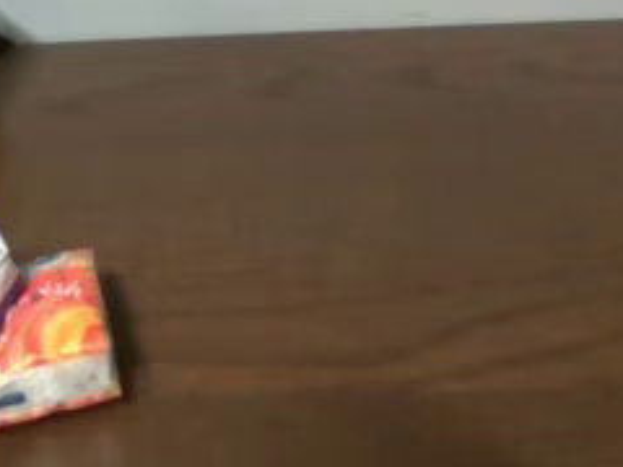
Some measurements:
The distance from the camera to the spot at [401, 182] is 17.3 inches.
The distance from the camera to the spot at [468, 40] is 23.0 inches.
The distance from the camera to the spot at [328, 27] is 23.7 inches.
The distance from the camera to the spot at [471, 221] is 16.2 inches.
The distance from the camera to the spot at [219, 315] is 14.2 inches.
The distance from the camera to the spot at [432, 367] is 13.2 inches.
